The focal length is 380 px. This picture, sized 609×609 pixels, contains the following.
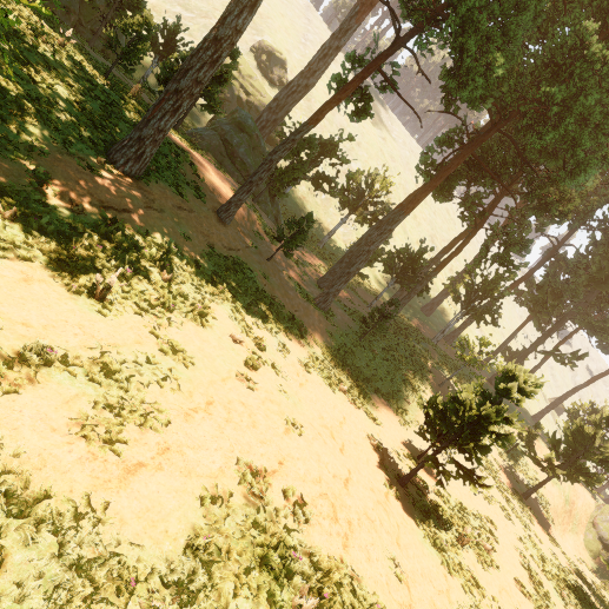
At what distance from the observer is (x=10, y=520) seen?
4.21 m

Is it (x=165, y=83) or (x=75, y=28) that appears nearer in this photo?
(x=165, y=83)

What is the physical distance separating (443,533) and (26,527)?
12831 millimetres

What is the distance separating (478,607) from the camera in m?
10.7

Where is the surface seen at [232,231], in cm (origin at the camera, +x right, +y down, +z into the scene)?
(-362, -371, 1951)

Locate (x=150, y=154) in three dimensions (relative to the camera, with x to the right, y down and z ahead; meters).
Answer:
(-5.71, -5.57, 14.45)

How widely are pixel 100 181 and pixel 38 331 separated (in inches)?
292

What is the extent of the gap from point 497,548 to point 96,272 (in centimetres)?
1821

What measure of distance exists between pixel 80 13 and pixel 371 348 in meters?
28.7

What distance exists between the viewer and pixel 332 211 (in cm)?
4523

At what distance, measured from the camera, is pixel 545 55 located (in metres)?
19.4

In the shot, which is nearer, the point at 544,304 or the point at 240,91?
the point at 544,304

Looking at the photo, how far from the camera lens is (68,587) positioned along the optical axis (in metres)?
4.11

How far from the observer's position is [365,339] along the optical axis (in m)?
25.3

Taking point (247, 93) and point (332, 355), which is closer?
point (332, 355)

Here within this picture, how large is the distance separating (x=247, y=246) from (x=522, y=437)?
2673 cm

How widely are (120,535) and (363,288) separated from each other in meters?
33.6

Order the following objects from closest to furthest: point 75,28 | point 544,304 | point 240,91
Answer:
point 75,28 → point 544,304 → point 240,91

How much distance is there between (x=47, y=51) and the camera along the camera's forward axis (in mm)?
14737

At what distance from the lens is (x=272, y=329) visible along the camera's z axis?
16071mm

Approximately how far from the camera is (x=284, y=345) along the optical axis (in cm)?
1576

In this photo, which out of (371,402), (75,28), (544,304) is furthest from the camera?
(544,304)

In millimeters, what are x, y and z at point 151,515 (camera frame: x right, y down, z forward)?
(-2190, 3040, 5466)
